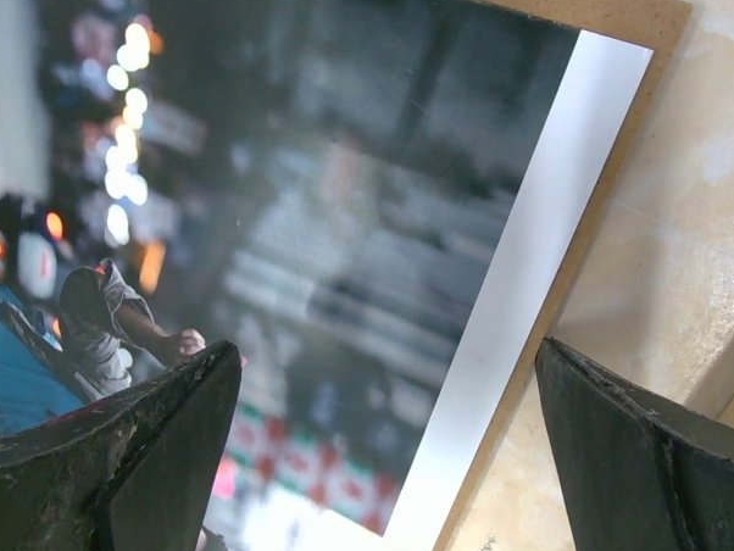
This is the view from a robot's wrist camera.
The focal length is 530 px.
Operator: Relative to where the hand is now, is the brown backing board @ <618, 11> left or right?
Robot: Right.
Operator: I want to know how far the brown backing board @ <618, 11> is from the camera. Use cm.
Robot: Around 12.3 cm.
